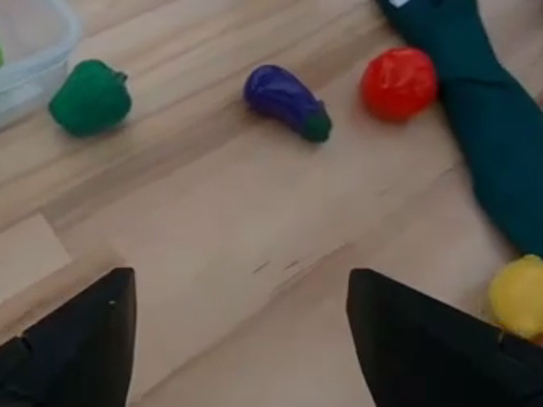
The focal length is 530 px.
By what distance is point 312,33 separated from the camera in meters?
0.47

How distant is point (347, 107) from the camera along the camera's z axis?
0.44m

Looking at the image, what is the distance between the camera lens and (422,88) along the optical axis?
416 mm

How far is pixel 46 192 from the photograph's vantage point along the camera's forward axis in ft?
1.11

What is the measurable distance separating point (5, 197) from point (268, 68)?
0.21 meters

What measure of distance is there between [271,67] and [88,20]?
0.16 metres

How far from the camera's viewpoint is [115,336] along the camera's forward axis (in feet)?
0.28

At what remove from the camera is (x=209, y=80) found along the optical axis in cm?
42.0

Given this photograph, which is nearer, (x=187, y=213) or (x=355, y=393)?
(x=355, y=393)

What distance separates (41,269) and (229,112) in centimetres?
18.4

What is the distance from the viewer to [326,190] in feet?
1.29

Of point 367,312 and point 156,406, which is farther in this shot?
point 156,406

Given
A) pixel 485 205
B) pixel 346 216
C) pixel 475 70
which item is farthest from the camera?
pixel 475 70

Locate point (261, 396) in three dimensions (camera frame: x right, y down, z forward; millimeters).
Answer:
(-6, 114, 311)

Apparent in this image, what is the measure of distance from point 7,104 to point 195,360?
0.694 ft

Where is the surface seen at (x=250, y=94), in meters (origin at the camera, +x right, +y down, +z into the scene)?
(-0.017, -0.082, 0.397)

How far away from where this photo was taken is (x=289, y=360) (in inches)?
12.80

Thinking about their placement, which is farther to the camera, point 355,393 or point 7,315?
point 355,393

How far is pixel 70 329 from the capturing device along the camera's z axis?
73mm

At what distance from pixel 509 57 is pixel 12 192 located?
17.68 inches

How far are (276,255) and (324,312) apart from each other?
48 millimetres

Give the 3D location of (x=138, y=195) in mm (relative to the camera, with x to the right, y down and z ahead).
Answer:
(-92, -6, 355)

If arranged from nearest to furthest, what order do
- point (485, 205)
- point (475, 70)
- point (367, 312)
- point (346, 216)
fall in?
point (367, 312) → point (346, 216) → point (485, 205) → point (475, 70)
